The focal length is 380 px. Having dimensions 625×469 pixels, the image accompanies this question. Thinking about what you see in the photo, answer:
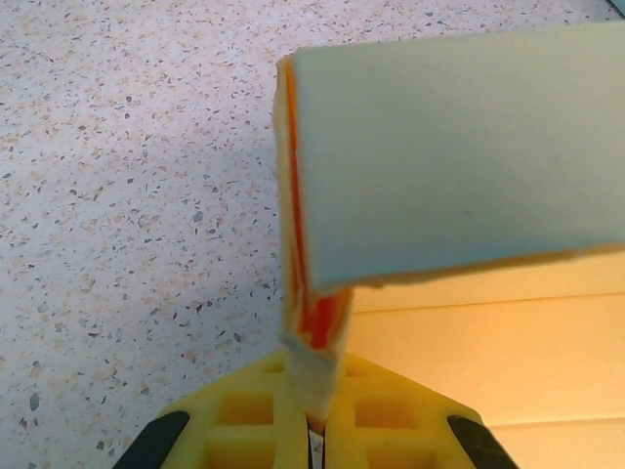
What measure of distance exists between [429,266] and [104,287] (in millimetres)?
143

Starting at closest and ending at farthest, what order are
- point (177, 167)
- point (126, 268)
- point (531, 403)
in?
point (531, 403) → point (126, 268) → point (177, 167)

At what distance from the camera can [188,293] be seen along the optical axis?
5.67 inches

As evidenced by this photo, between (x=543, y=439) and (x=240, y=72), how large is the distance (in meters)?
0.201

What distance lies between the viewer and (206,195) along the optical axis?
0.537 feet

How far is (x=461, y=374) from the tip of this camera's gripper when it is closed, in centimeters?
5.8

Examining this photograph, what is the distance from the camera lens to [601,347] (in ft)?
0.408

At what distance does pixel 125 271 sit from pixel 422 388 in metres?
0.124

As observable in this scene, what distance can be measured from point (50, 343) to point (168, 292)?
45 mm

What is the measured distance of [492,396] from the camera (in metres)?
0.121

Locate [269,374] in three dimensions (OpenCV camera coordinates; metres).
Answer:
(-0.009, 0.028, 0.076)

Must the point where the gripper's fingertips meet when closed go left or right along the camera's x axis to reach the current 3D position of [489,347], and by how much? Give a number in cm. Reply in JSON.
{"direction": "right", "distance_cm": 5.8}

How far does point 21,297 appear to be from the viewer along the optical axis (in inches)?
5.77

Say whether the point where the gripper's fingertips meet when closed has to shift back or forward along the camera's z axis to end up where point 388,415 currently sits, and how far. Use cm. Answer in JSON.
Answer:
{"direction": "back", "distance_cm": 2.3}

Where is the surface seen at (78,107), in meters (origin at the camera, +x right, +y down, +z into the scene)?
(-0.119, -0.064, 0.192)

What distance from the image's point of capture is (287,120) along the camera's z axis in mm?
49

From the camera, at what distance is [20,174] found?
0.572 feet

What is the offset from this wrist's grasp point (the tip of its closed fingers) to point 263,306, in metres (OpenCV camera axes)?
(-0.019, -0.008, 0.047)

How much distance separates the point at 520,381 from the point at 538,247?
0.104 metres

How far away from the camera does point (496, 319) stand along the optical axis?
0.424ft

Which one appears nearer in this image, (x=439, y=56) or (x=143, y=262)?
(x=439, y=56)

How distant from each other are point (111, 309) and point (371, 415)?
0.113m

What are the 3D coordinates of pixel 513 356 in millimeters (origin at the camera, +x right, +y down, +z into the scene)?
(66, 40, 124)

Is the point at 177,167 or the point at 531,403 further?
the point at 177,167

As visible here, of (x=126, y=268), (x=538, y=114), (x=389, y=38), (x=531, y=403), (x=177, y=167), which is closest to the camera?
(x=538, y=114)

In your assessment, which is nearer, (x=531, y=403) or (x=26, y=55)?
(x=531, y=403)

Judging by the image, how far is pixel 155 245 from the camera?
154 millimetres
